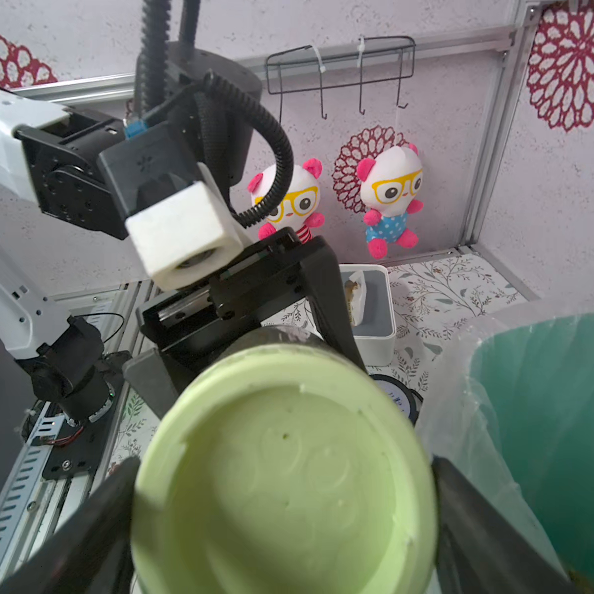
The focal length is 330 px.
Question: camera to the pale green lid distance pls
A rough figure will do.
Answer: approx. 3 inches

